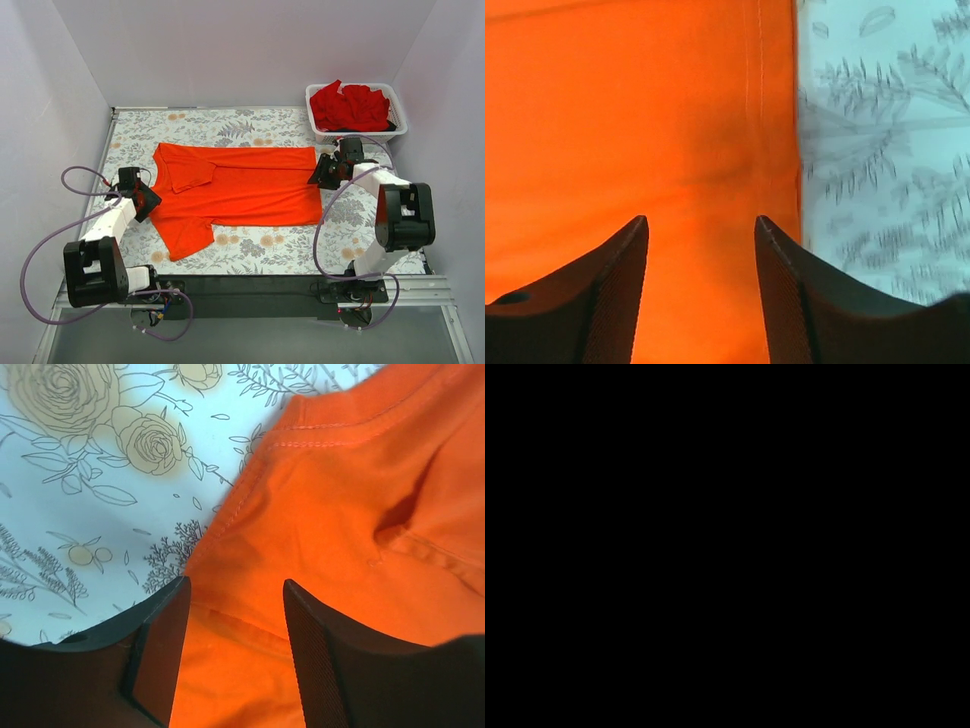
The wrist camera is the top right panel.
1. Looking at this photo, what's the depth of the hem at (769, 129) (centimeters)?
15.7
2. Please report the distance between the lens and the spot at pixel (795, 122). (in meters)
0.153
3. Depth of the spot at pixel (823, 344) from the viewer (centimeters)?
6.3
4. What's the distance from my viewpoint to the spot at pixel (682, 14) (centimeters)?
15.2
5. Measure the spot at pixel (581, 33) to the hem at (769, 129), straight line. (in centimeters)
9.7
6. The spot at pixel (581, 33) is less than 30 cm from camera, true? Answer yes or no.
Yes.
